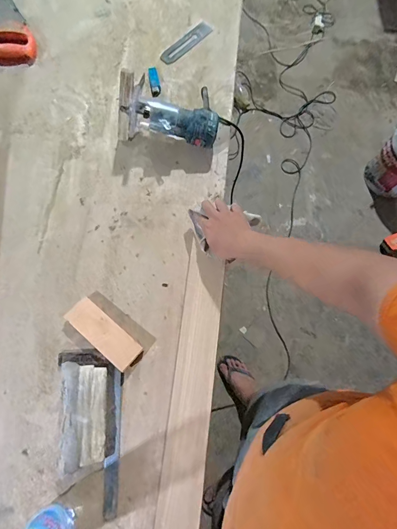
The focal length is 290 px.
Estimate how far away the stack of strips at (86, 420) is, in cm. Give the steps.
Edges: (86, 349), (88, 466)
Real span: about 23.4 cm
Span in the image = sqrt((88 - 86)^2 + (466 - 349)^2) = 117 px
Distance from the camera = focal length * real span / span in the image = 290 * 23.4 / 117 = 58.0 cm
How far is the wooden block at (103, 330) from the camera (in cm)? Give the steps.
Edges: (73, 306), (133, 362)
Real span: about 17.5 cm
Span in the image = sqrt((133 - 73)^2 + (362 - 306)^2) = 82 px
Distance from the camera = focal length * real span / span in the image = 290 * 17.5 / 82 = 61.9 cm
